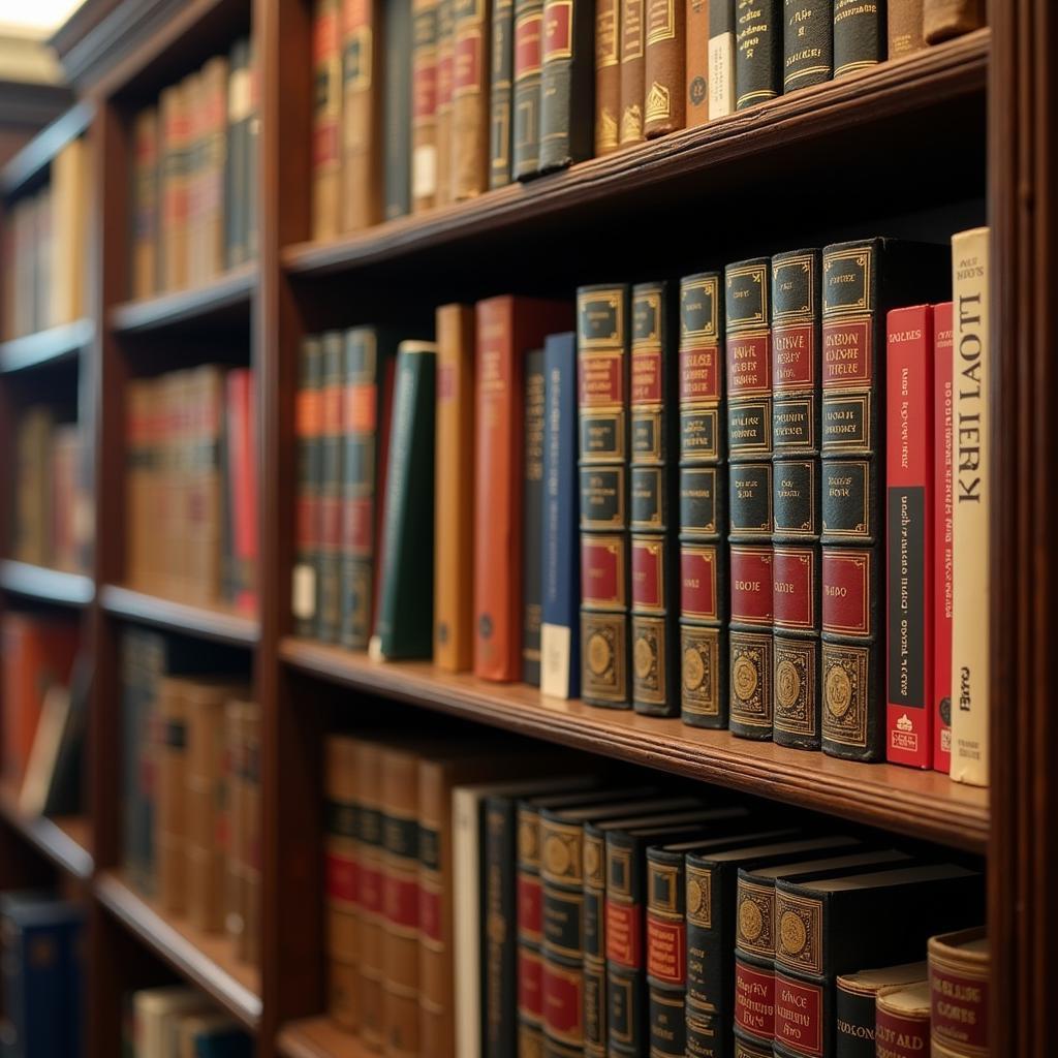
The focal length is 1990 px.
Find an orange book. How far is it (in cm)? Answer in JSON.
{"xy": [502, 471], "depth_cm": 119.7}
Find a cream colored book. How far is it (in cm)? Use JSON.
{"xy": [972, 511], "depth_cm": 90.8}
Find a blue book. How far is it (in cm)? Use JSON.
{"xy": [562, 522], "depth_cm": 115.5}
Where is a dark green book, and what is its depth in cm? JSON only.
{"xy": [409, 509], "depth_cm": 127.6}
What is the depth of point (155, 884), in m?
1.678
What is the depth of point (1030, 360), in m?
0.835
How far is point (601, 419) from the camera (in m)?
1.108
